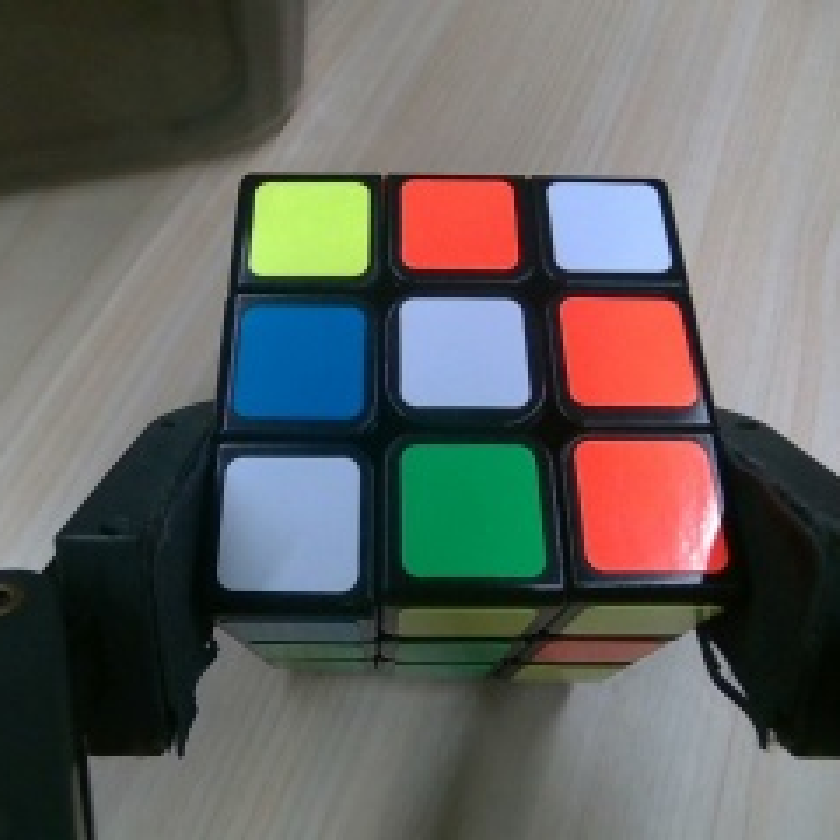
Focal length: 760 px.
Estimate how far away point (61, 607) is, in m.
0.067
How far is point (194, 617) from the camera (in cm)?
7.9
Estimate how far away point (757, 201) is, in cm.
18.3
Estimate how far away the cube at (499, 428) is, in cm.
8.5
